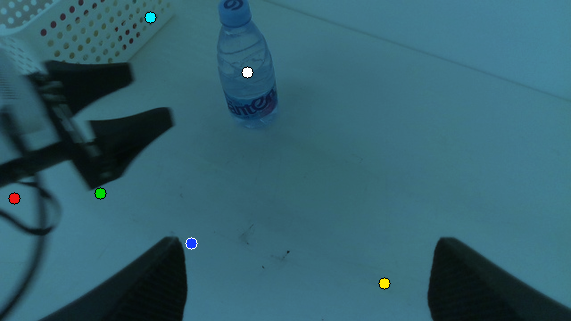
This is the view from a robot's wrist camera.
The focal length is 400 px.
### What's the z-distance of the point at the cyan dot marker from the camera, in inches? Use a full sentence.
The camera is separated from the point at the cyan dot marker by 24.4 inches.

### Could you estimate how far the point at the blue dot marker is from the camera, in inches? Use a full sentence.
Seen from the camera, the point at the blue dot marker lies at a depth of 17.2 inches.

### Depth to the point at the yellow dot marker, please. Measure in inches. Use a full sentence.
From where the picture was taken, the point at the yellow dot marker is about 16.0 inches away.

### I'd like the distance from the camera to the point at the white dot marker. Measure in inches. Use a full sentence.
Seen from the camera, the point at the white dot marker lies at a depth of 17.9 inches.

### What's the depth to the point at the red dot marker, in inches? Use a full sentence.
Measured from the camera, the point at the red dot marker is 18.8 inches away.

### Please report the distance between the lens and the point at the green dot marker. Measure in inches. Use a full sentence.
The distance between the lens and the point at the green dot marker is 18.8 inches.

